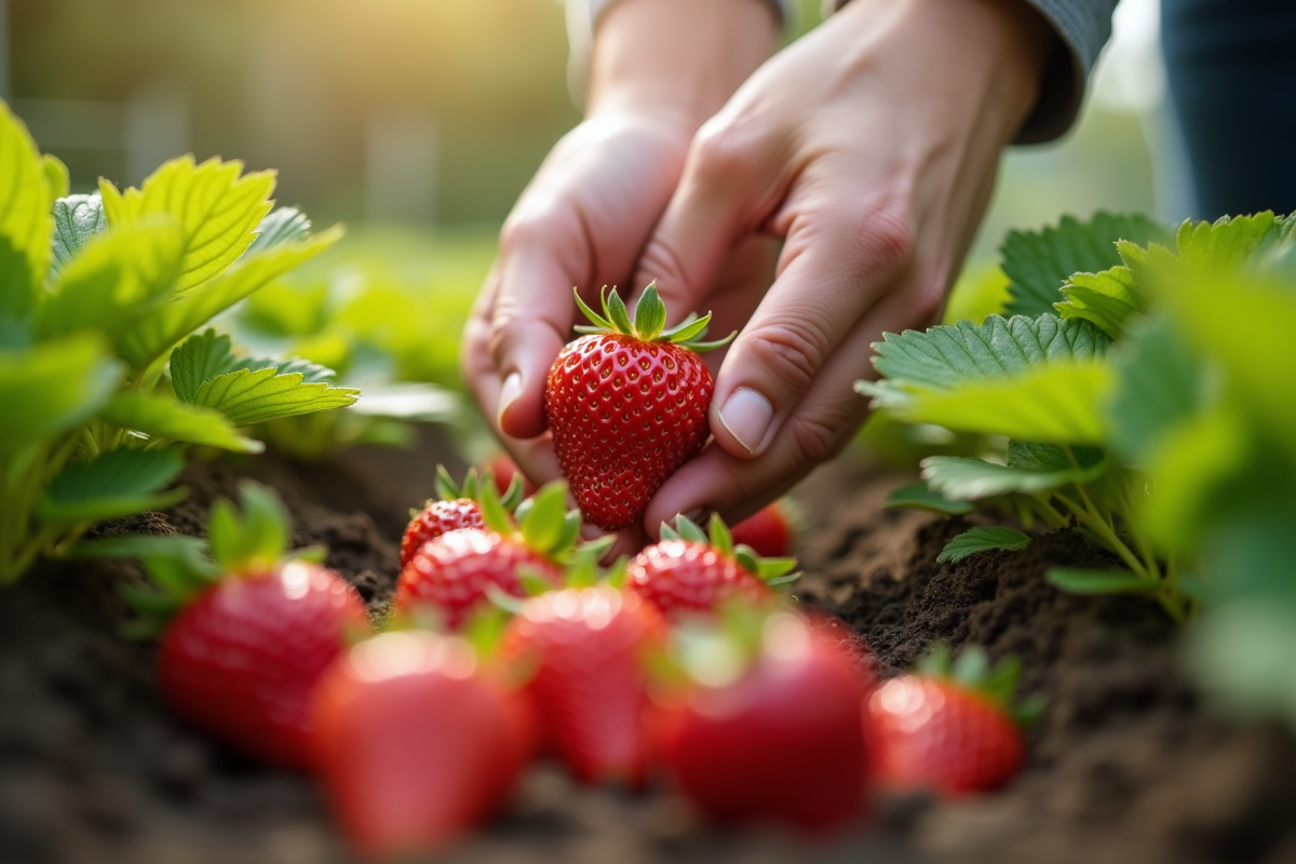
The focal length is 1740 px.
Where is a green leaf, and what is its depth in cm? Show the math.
Location: (979, 351)
Edge pixels: (875, 367), (1103, 333)
Size in pixels = √((1103 - 875)² + (367 - 333)²) = 231 px
Actual size ≈ 5.4 cm
Depth = focal length · actual size / size in pixels = 1740 · 5.4 / 231 = 40.7 cm
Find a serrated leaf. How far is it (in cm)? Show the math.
Location: (1020, 404)
Edge pixels: (862, 391), (1106, 402)
Size in pixels = √((1106 - 862)² + (402 - 391)²) = 244 px
Actual size ≈ 4.6 cm
Depth = focal length · actual size / size in pixels = 1740 · 4.6 / 244 = 32.8 cm
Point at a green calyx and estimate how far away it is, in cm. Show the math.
Location: (200, 556)
Edge pixels: (119, 590), (287, 522)
Size in pixels = √((287 - 119)² + (590 - 522)²) = 181 px
Actual size ≈ 3.5 cm
Depth = focal length · actual size / size in pixels = 1740 · 3.5 / 181 = 33.6 cm
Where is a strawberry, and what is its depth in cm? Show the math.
Location: (244, 629)
Edge pixels: (213, 504), (280, 766)
Size in pixels = √((280 - 213)² + (766 - 504)²) = 270 px
Actual size ≈ 5.1 cm
Depth = focal length · actual size / size in pixels = 1740 · 5.1 / 270 = 32.9 cm
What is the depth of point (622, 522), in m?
0.46
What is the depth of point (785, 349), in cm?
46.1
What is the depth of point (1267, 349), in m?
0.27
